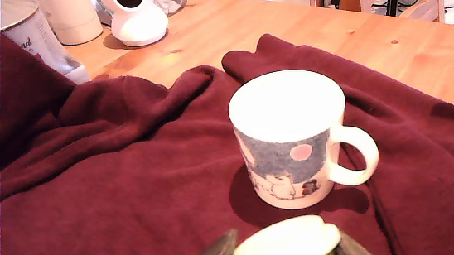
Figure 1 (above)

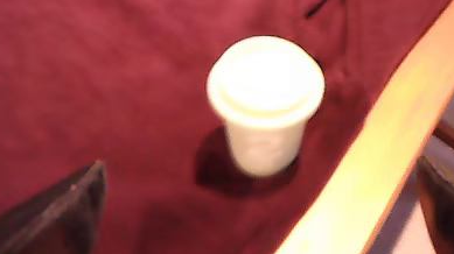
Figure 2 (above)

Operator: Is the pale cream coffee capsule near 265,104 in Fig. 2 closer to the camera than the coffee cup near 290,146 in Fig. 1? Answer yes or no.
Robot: yes
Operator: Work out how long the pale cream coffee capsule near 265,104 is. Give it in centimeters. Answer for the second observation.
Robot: approx. 4.9 cm
